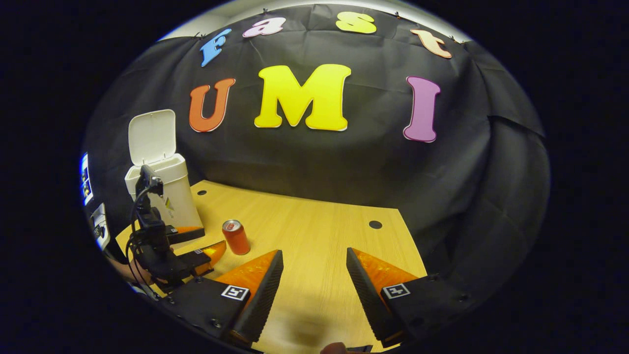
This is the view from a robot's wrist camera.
Operator: distance from camera to the can at (236, 237)? Use a full sentence.
Robot: From the viewpoint of this photo, the can at (236, 237) is 34 cm away.
Operator: the depth at the point at (217, 185)? Use a full sentence.
Robot: Seen from the camera, the point at (217, 185) lies at a depth of 76 cm.
Operator: Report the depth value at the point at (226, 113). Use a full sentence.
Robot: The distance between the camera and the point at (226, 113) comes out to 53 cm.
Operator: Based on this photo, what's the distance between the can at (236, 237) and the point at (307, 184)? Use a full sentence.
Robot: The distance of the can at (236, 237) from the point at (307, 184) is about 39 cm.
Operator: What distance separates the point at (305, 135) from the camera? Tell me briefly.
Robot: The depth of the point at (305, 135) is 54 cm.
Operator: I want to know how far the point at (307, 184) is from the camera. Use a full sentence.
Robot: The camera is separated from the point at (307, 184) by 66 cm.
Operator: What distance separates the point at (305, 135) from the point at (226, 113)? Use a full sentence.
Robot: The straight-line distance between the point at (305, 135) and the point at (226, 113) is 37 cm.
